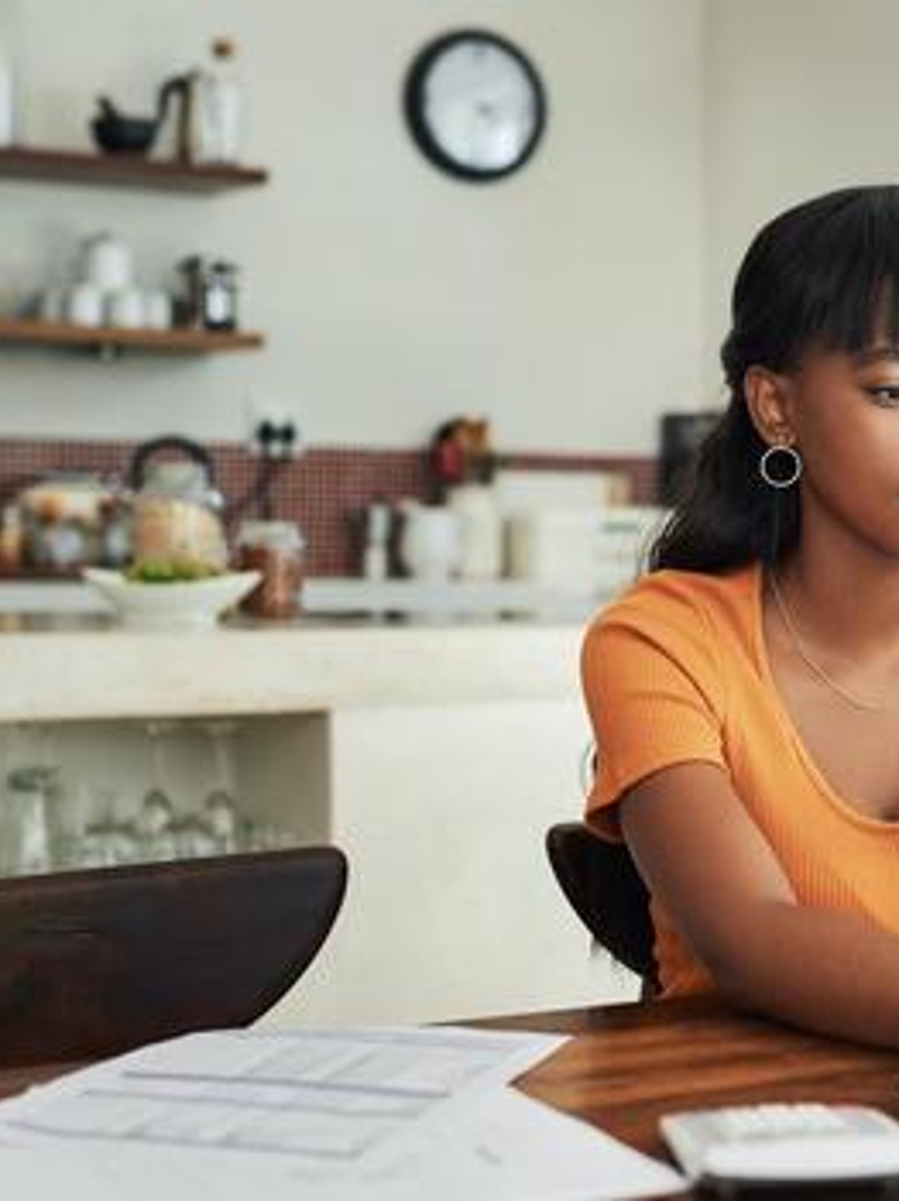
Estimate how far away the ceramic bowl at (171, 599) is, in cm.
298.6
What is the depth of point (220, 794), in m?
3.041
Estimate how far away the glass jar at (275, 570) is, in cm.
338.3
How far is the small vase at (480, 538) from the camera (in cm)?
592.2
